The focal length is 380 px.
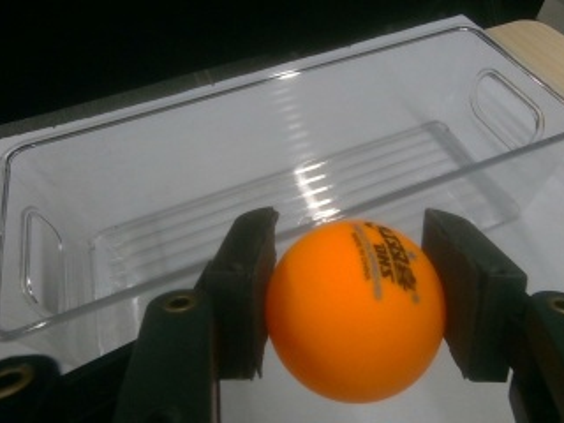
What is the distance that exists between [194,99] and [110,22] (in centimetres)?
109.7

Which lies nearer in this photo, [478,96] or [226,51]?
[478,96]

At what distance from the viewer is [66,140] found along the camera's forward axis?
190mm

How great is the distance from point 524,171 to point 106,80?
1.307 metres

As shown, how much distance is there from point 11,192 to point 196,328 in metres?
0.156

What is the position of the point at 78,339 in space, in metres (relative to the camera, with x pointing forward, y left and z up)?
(0.149, 0.076, -0.048)

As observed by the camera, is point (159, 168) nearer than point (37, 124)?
Yes

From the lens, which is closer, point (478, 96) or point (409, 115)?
point (478, 96)

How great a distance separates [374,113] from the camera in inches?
10.05

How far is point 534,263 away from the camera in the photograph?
0.663 ft

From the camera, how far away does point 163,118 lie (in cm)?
19.9

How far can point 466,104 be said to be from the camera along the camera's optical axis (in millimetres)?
241

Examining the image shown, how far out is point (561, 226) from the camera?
0.702ft

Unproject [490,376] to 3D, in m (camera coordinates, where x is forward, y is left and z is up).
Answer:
(0.070, -0.040, -0.032)

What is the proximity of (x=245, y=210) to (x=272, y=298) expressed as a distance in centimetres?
16.1

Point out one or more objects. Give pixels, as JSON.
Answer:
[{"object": "clear plastic bin", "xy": [44, 150]}, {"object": "orange ball", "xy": [355, 309]}]

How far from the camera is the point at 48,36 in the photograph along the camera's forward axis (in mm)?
1071

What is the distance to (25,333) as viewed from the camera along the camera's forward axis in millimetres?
131
